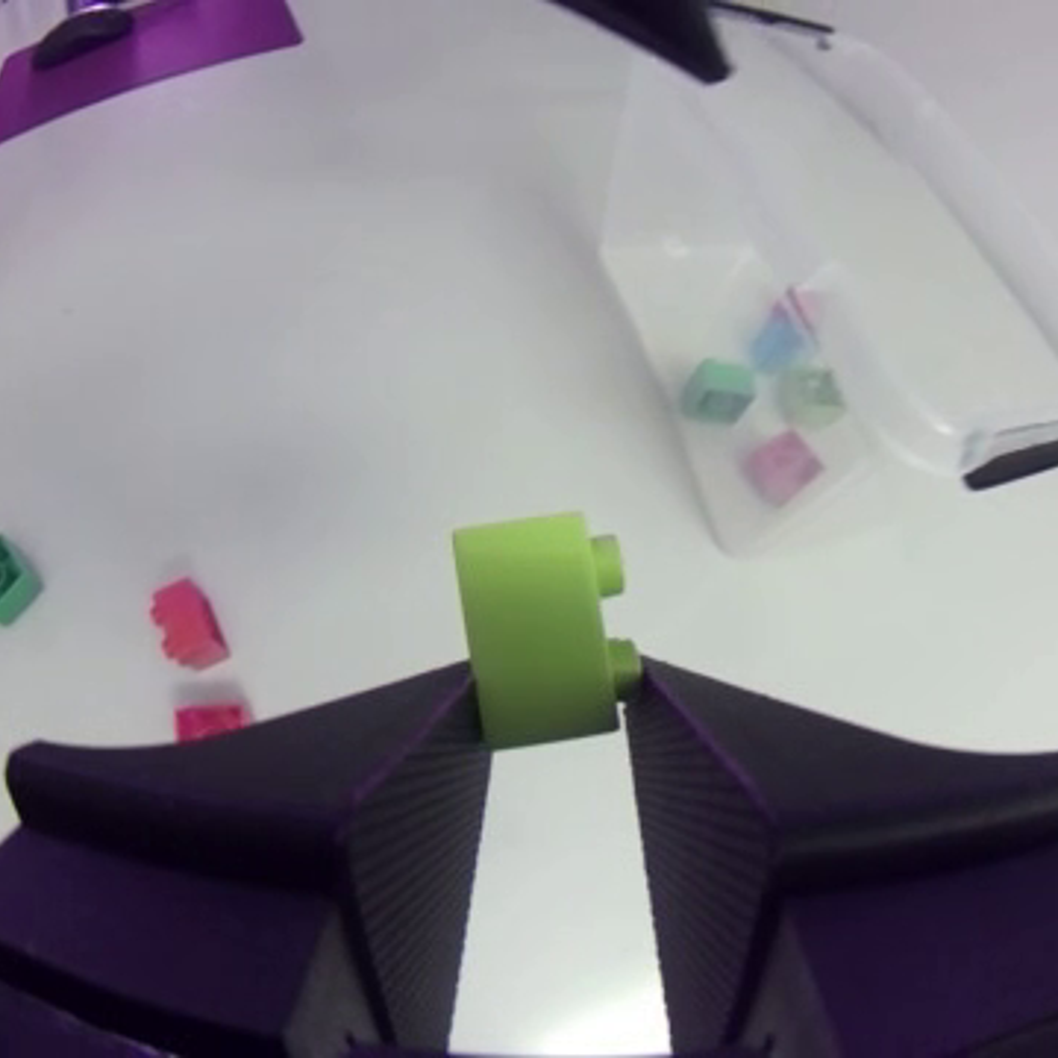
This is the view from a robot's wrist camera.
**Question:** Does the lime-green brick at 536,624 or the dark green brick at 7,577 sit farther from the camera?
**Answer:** dark green brick

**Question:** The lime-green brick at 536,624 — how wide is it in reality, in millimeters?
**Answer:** 19

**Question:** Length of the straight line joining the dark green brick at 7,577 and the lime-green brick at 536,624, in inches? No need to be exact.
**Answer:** 12

